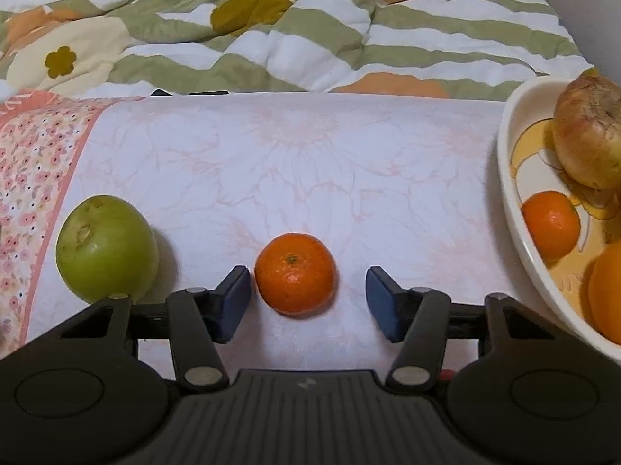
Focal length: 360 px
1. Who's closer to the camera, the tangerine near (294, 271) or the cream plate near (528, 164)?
tangerine
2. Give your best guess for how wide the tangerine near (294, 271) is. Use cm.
3.4
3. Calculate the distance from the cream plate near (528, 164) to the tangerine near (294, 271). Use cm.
16.2
